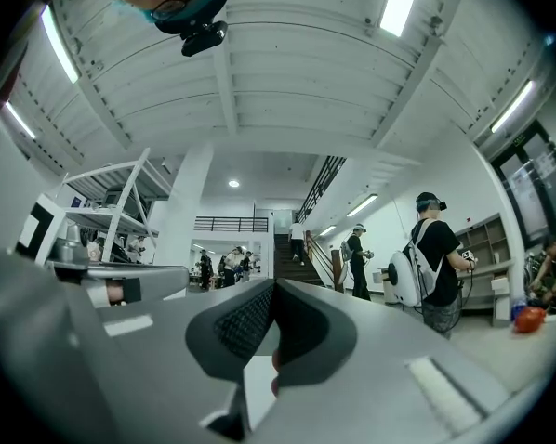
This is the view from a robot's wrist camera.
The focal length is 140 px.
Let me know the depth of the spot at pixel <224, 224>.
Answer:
Approximately 6.45m
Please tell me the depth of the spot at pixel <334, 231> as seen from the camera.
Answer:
Approximately 5.10m
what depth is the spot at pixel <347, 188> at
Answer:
Approximately 2.79m
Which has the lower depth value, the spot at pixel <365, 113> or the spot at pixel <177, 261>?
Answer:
The spot at pixel <177, 261>
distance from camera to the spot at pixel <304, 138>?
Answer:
Approximately 1.63m
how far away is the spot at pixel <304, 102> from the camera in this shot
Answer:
Approximately 1.28m
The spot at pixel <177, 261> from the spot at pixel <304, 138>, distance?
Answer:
Approximately 1.98m
